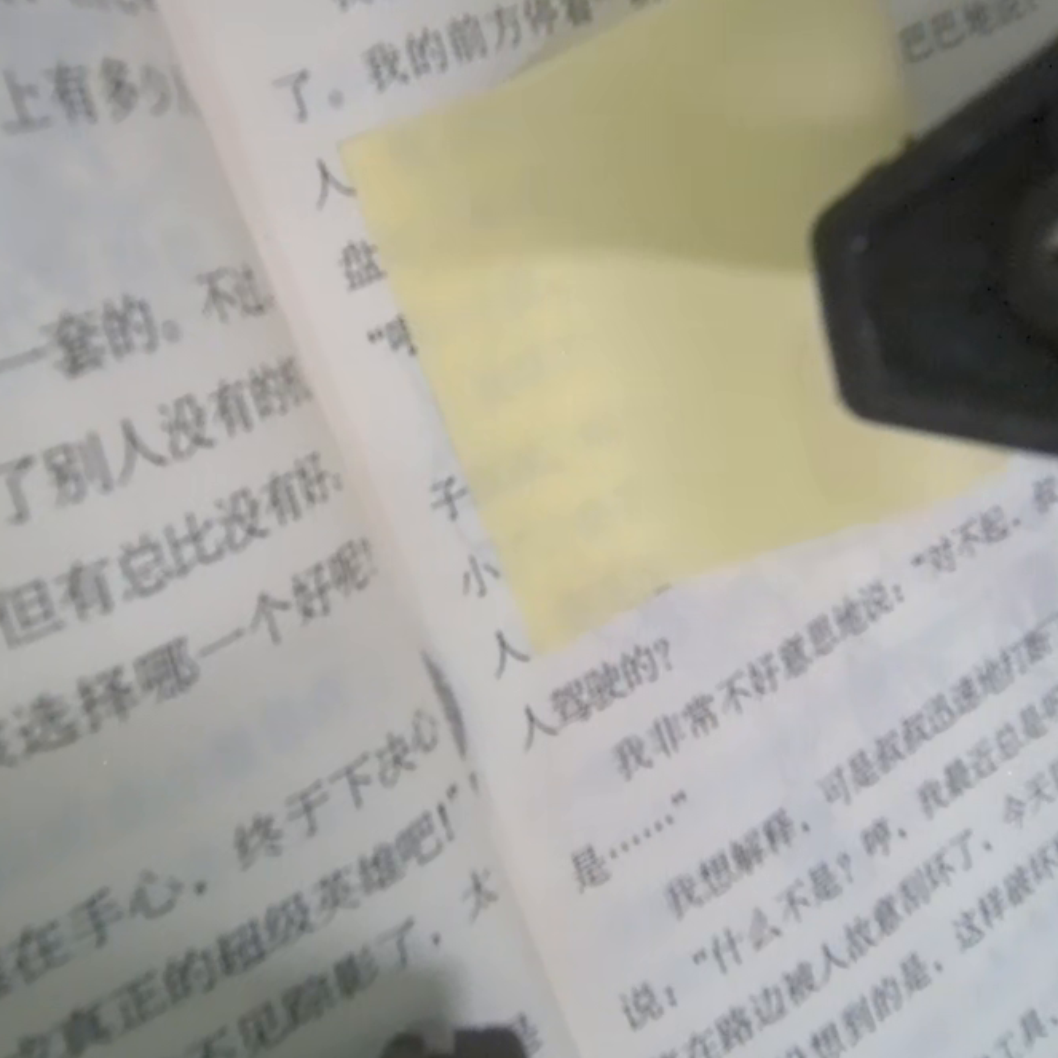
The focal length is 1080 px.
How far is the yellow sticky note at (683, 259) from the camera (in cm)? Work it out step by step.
Physical span: about 5.4 cm
Edges: (598, 36), (793, 542)
Apparent span = sqrt((793 - 598)^2 + (542 - 36)^2) = 542 px
Depth = focal length * physical span / apparent span = 1080 * 5.4 / 542 = 10.8 cm
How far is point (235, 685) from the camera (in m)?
0.09
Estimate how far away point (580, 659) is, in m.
0.11
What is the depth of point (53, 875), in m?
0.08
